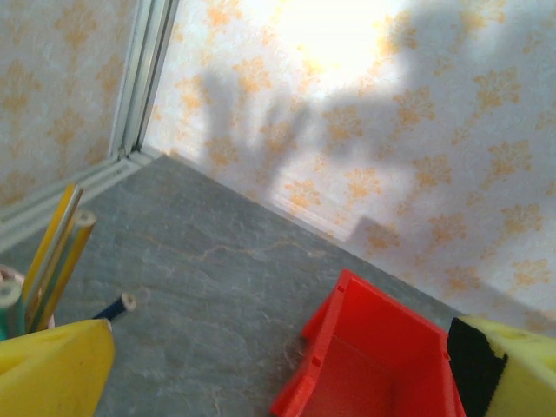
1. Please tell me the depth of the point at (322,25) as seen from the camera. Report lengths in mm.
I'd say 424 millimeters.
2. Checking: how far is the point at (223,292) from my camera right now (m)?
0.363 meters.
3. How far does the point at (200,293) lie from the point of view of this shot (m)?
Approximately 0.349 meters.
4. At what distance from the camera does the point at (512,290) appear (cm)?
I'd estimate 52.3 centimeters.
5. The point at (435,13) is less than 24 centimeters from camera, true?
nope
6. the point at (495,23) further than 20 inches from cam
nope
